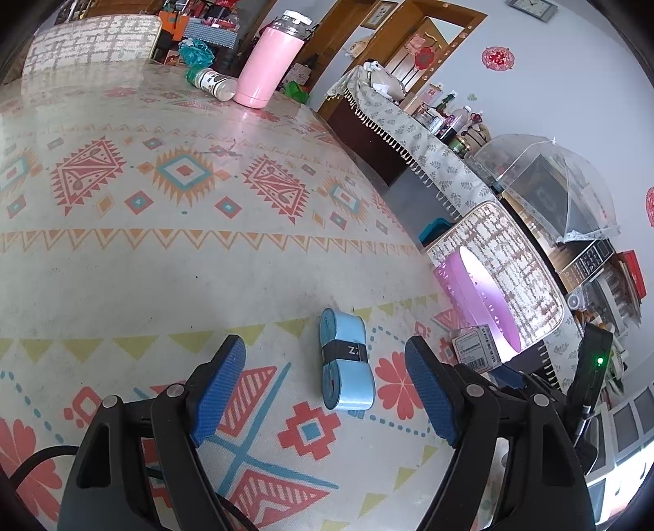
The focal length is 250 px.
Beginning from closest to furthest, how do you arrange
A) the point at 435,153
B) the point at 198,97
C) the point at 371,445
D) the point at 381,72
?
the point at 371,445
the point at 198,97
the point at 435,153
the point at 381,72

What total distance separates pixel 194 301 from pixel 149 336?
33 millimetres

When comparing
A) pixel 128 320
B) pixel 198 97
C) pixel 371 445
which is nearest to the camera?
pixel 128 320

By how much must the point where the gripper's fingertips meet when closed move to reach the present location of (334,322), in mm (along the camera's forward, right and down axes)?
(14, 5, -5)

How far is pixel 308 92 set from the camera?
2.522 meters

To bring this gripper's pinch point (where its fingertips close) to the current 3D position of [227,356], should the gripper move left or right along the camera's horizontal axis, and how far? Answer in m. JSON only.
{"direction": "left", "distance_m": 0.039}

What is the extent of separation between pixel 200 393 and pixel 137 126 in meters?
0.271

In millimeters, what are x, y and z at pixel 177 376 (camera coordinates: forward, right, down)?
(95, -69, 49)

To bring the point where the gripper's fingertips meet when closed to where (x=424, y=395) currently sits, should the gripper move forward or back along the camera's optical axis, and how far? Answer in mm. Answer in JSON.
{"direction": "back", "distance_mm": 48}

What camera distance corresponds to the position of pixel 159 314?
10.7 centimetres

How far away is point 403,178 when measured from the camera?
1.697m

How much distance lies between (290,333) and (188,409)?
0.087m

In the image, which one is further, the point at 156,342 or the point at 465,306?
the point at 465,306

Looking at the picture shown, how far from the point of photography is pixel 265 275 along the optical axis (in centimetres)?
16.1

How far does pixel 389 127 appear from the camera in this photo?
111.9 centimetres

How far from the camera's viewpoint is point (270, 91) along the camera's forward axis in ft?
1.085

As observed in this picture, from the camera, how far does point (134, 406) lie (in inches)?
2.31

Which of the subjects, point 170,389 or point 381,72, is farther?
point 381,72

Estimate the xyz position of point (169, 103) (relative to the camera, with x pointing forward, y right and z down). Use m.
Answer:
(0.230, -0.208, -0.224)

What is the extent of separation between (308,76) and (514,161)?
318.7 cm

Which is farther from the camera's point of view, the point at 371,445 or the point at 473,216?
the point at 473,216

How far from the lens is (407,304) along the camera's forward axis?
0.230m

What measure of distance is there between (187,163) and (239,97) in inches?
8.99

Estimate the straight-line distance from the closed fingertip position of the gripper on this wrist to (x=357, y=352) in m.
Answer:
0.024

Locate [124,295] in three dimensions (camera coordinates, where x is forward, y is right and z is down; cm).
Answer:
(10.0, -10.5, 1.2)

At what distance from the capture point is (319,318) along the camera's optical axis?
0.537ft

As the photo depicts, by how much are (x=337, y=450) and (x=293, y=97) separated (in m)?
3.033
